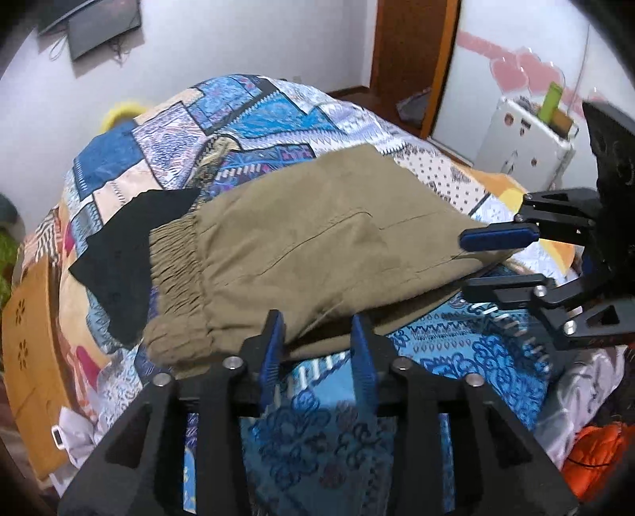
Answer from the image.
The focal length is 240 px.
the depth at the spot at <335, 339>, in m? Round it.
Roughly 0.13m.
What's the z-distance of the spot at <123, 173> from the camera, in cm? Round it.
It's 41cm away.
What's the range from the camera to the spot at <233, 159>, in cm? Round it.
The spot at <233, 159> sits about 31cm away.
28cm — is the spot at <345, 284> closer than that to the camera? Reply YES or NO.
YES
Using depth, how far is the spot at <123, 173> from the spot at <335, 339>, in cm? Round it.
Around 60cm, point to point.
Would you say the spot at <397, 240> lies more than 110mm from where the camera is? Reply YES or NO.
YES
